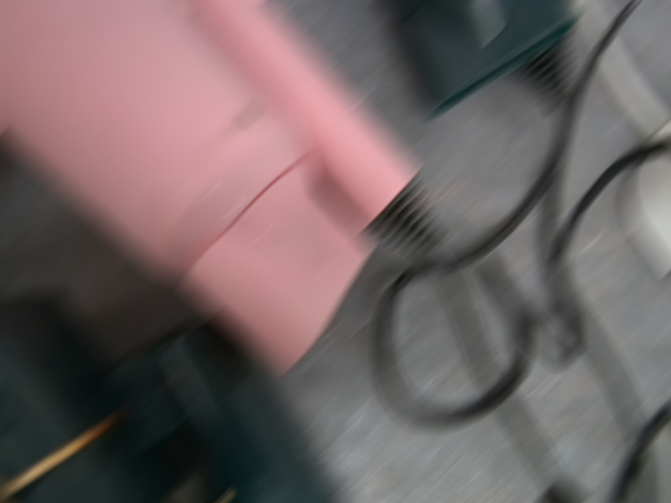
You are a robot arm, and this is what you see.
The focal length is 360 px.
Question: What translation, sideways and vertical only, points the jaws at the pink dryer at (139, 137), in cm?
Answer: Left: 5.9cm, up: 8.1cm

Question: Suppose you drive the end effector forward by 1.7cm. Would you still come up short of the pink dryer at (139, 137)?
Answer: Yep

